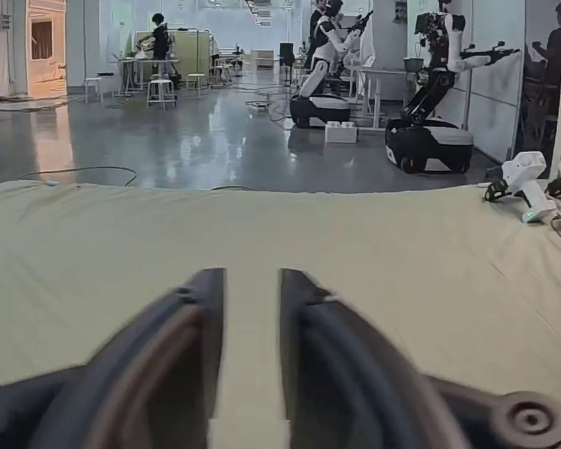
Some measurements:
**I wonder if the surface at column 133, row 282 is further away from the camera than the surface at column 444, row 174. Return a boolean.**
false

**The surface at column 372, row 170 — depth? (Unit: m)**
2.73

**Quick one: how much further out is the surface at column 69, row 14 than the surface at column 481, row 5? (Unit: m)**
2.61

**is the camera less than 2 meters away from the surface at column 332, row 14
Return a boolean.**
false

